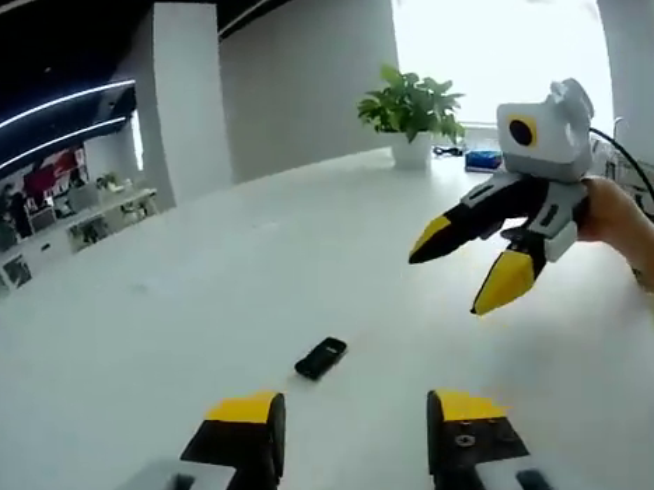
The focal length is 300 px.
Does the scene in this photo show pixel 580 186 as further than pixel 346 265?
No

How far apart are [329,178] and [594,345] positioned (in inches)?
34.57

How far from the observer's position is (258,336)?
10.29 inches

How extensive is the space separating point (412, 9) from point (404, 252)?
7.970ft

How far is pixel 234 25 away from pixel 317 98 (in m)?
1.546

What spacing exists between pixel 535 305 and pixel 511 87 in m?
2.154

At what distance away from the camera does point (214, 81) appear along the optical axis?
2347mm

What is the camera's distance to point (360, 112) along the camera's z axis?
98.4 cm

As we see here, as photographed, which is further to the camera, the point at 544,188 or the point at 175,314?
the point at 175,314

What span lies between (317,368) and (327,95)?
8.885 ft

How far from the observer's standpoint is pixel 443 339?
0.221 metres

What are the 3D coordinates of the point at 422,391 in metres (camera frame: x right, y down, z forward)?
(0.064, 0.100, 0.177)

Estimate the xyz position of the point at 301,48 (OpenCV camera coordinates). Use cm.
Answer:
(-27.6, -190.2, 240.5)

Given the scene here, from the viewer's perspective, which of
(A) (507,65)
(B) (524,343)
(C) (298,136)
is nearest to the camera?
(B) (524,343)

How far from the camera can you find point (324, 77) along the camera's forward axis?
2422 millimetres

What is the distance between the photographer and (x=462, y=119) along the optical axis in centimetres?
194.6

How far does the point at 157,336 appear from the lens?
27.4cm

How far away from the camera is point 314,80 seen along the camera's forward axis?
248.7 centimetres

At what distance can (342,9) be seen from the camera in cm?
202.2

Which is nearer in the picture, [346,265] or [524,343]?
[524,343]

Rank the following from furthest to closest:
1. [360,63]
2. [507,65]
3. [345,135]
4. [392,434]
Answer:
[345,135] → [360,63] → [507,65] → [392,434]

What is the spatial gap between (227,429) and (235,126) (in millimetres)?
3692

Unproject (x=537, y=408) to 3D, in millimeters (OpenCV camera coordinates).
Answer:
(136, 107, 136)
